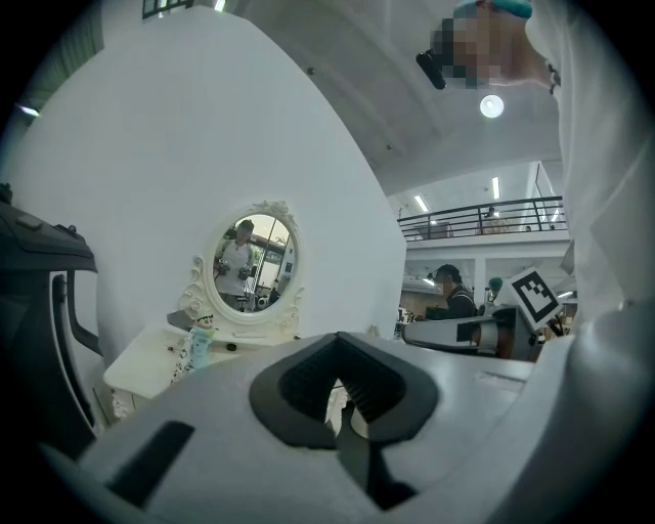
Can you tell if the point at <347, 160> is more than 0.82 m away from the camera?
yes
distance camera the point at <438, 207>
approx. 4.61 m
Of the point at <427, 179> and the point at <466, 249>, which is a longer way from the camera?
the point at <427, 179>
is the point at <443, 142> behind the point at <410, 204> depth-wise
no
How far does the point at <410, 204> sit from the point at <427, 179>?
approx. 1.17 m
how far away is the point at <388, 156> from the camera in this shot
approx. 4.65 m
